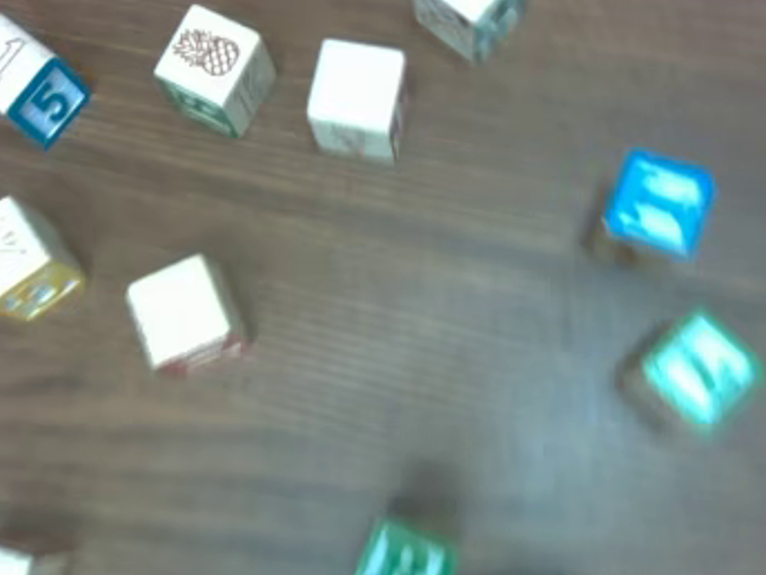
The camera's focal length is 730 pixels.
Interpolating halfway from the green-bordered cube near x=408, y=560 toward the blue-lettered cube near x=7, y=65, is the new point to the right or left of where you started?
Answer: left
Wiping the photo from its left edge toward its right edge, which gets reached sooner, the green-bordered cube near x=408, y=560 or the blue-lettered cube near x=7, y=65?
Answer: the blue-lettered cube
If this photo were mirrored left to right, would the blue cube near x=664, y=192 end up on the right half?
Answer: no
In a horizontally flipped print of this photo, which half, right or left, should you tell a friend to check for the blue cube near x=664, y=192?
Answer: left
